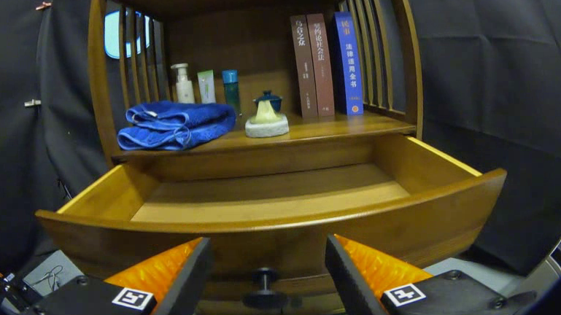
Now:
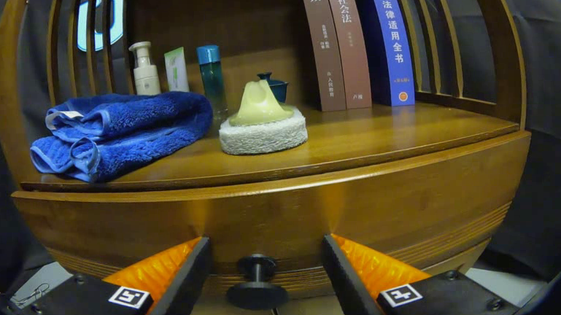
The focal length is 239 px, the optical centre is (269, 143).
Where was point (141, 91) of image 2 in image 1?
[182, 98]
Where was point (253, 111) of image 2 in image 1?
[262, 117]
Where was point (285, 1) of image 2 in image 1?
[281, 35]
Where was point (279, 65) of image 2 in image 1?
[276, 84]
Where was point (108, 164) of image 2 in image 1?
[192, 140]
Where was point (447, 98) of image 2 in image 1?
[383, 110]
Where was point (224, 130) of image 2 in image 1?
[247, 126]
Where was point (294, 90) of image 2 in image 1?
[286, 102]
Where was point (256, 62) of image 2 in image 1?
[260, 80]
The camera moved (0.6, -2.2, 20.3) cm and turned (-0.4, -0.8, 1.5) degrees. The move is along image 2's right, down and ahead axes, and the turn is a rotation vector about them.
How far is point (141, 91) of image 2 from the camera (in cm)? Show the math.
In image 1: (182, 98)
Lens distortion: too large to triangulate
Depth by eye ≈ 36.5 cm
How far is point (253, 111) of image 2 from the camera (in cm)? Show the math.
In image 1: (262, 117)
Lens distortion: small
With the camera's turn undone = (262, 117) rotated by (0.4, 0.8, -1.5) degrees = (265, 115)
Disparity in x = 265 − 253 = 12 px
Pixels from centre = 265 − 269 = -4 px
Depth = (focal length × move right − pixels from centre × move ahead) ÷ disparity = (239 × 0.6 − (-4) × 20.3) ÷ 12 = (143.4 − (-81.2)) ÷ 12 = 224.6 ÷ 12 = 18.7 cm
